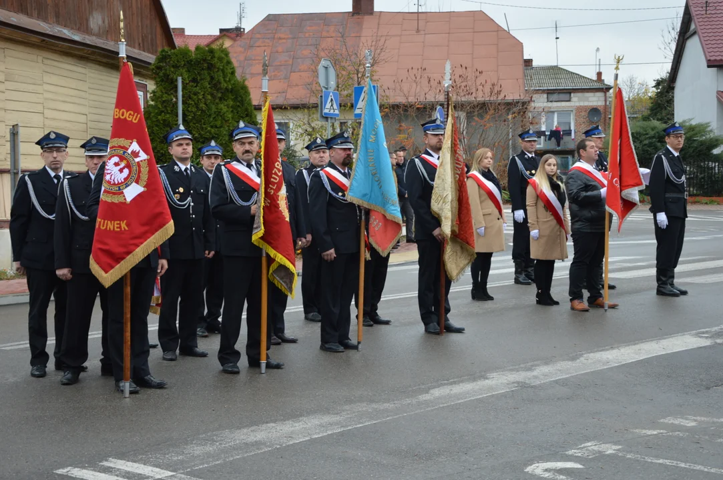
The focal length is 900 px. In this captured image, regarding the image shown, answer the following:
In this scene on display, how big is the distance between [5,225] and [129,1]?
26.7 feet

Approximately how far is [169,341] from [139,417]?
7.16ft

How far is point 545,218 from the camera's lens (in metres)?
11.5

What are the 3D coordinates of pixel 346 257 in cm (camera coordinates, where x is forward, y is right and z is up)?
(892, -14, -17)

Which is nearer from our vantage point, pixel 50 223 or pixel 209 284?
pixel 50 223

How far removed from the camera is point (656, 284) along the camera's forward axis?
1301cm

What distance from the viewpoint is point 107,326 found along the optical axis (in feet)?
25.0

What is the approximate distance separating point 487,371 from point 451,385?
0.62 meters

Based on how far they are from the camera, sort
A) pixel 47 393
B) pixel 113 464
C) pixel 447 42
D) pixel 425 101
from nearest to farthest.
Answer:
pixel 113 464, pixel 47 393, pixel 425 101, pixel 447 42

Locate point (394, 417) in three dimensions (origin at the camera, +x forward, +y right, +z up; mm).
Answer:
(6262, 227, -1228)

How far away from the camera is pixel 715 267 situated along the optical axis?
15109 millimetres

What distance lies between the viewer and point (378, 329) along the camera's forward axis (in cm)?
1002

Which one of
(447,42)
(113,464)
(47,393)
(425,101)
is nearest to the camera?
(113,464)

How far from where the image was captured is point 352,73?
24.8m

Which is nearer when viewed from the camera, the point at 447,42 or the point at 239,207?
the point at 239,207

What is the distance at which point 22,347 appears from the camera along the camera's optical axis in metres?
9.20

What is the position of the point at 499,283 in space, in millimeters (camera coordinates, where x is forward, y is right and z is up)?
(13695, 2094, -653)

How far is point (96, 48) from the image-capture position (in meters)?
20.1

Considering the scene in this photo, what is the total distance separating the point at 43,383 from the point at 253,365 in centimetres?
176

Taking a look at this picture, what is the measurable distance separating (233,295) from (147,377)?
1.06m

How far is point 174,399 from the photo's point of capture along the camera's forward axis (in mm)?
6906

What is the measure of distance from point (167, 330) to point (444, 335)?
113 inches

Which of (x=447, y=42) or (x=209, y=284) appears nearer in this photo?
(x=209, y=284)
